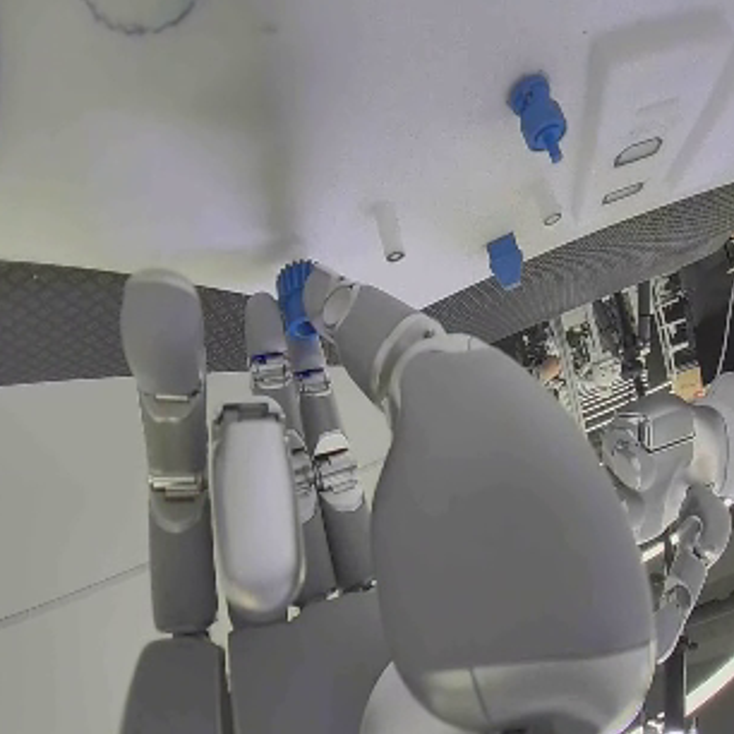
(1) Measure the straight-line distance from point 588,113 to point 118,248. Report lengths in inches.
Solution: 6.8 inches
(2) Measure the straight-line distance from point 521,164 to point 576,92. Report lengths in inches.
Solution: 1.5 inches
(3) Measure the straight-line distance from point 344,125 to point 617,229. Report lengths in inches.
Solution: 9.8 inches
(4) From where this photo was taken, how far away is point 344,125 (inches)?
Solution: 3.4 inches
